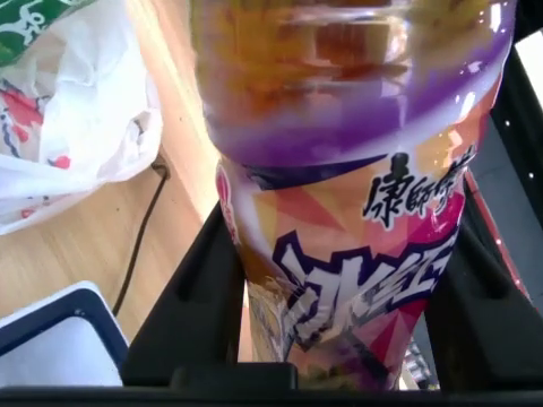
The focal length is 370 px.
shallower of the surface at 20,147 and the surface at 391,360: surface at 391,360
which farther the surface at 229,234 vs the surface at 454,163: surface at 229,234
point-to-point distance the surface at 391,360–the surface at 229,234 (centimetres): 5
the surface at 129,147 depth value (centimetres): 35
